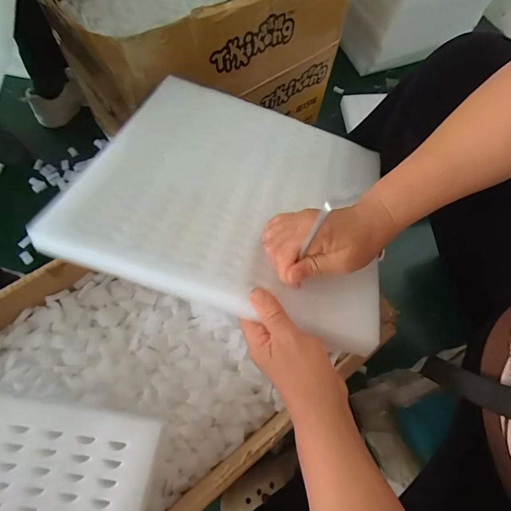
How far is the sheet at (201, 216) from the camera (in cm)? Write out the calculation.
Opposite edges: (26, 229), (379, 342)
Actual size ≈ 45.0 cm
Apparent size = √((379 − 26)² + (342 − 229)²) = 371 px
Focal length ≈ 340 px
Distance from the camera = focal length × actual size ÷ apparent size = 340 × 45.0 ÷ 371 = 41.2 cm
